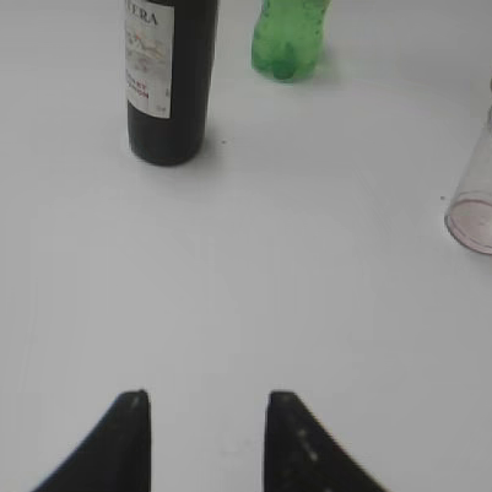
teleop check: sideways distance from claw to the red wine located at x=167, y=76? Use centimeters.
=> Left: 2.5 cm.
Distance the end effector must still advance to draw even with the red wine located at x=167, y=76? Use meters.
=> ~0.315 m.
